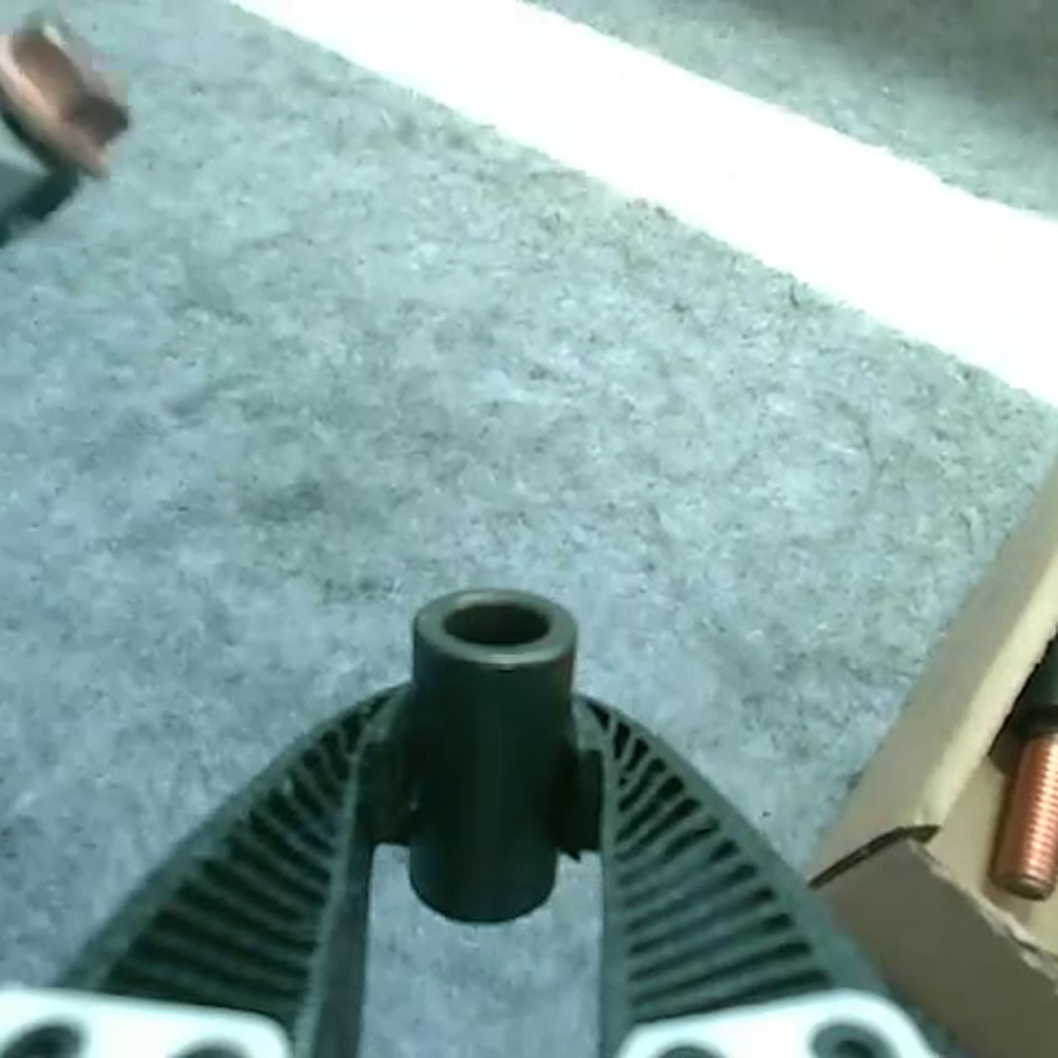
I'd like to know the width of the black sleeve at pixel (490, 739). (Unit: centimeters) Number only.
1.9

